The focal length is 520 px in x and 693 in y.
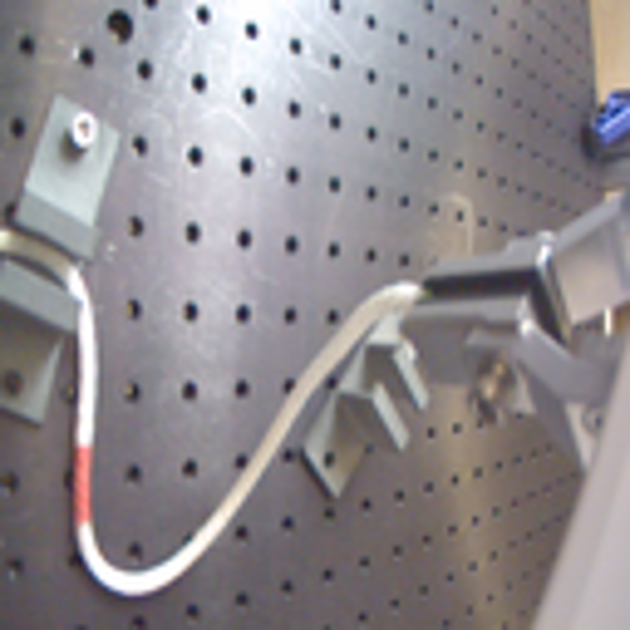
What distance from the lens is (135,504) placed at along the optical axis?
7.45 inches

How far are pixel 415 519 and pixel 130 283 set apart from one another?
0.611ft

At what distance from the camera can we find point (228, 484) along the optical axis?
0.701ft

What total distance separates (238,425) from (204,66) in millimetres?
116

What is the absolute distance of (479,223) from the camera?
0.323 meters

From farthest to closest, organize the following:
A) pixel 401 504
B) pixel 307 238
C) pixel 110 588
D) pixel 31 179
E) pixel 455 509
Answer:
pixel 455 509 → pixel 401 504 → pixel 307 238 → pixel 110 588 → pixel 31 179

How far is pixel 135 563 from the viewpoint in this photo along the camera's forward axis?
19.0 cm

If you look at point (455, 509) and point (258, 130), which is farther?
point (455, 509)

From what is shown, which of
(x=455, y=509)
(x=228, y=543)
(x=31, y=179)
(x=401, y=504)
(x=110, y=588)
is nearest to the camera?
(x=31, y=179)

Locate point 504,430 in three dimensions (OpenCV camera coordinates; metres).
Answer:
(0.126, 0.057, 0.334)

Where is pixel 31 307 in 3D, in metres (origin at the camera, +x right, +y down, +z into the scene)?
(-0.085, -0.003, 0.138)

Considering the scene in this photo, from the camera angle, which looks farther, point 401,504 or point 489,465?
point 489,465

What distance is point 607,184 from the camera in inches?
17.46

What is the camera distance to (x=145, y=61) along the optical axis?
191 mm

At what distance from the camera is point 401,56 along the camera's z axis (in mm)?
274

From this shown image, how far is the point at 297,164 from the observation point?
23.3 cm

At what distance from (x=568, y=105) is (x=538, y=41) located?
0.184ft

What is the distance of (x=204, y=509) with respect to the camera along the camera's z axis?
0.207 metres

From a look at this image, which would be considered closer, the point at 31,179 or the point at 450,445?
the point at 31,179

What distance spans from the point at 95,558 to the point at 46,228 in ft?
0.308

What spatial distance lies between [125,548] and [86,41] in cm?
15.0

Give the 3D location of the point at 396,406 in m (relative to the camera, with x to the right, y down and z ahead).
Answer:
(0.041, 0.035, 0.273)

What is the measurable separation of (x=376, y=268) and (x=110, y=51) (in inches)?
5.89
